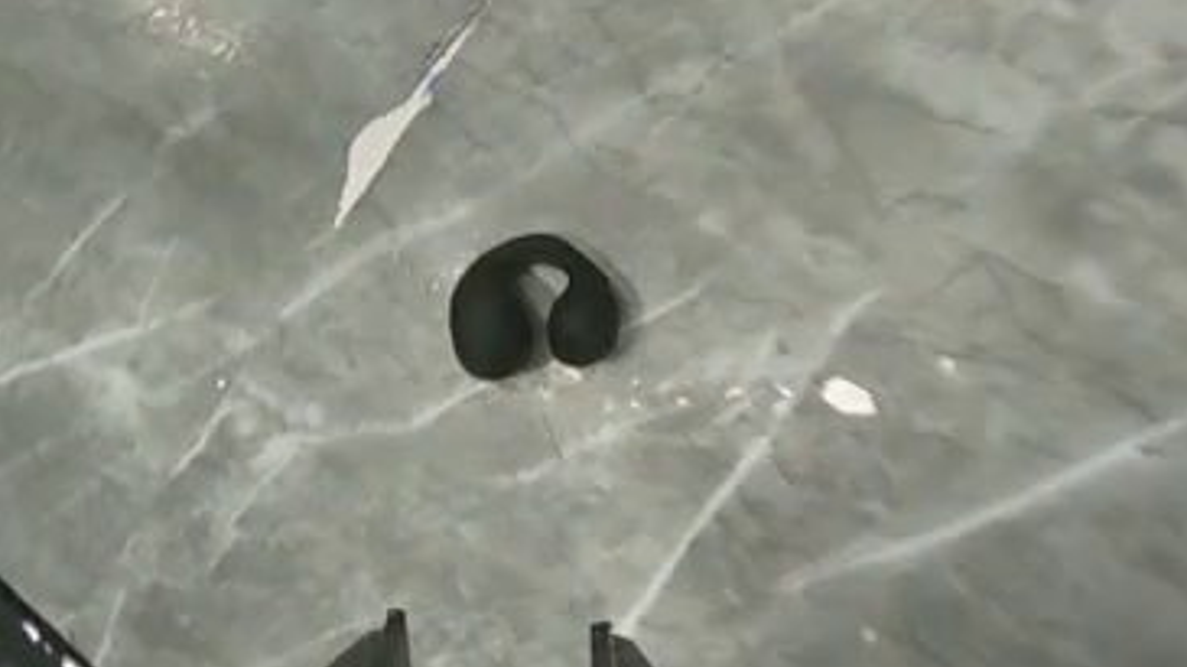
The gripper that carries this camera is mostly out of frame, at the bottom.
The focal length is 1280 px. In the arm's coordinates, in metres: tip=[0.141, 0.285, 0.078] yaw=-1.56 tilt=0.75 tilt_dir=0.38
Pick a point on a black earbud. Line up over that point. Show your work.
Black earbud: at (531, 307)
Spot straight below the gripper: (647, 543)
Error right in the image ≈ -0.019 m
Error up in the image ≈ 0.039 m
Image right, in the arm's axes = (cos(yaw), sin(yaw)) = (cos(-1.56), sin(-1.56)) = (0.011, -1.000)
Image up, in the arm's axes = (-sin(yaw), cos(yaw)) = (1.000, 0.011)
Move = error right × image right + error up × image up = -0.019 × (0.011, -1.000) + 0.039 × (1.000, 0.011) = (0.039, 0.019) m
Goal = tip + move = (0.141, 0.285) + (0.039, 0.019) = (0.180, 0.304) m
Length of the move = √(0.039² + 0.019²) = 0.043 m
Lined up to begin with (within 0.02 m)? 0.043 ≥ 0.02, so no
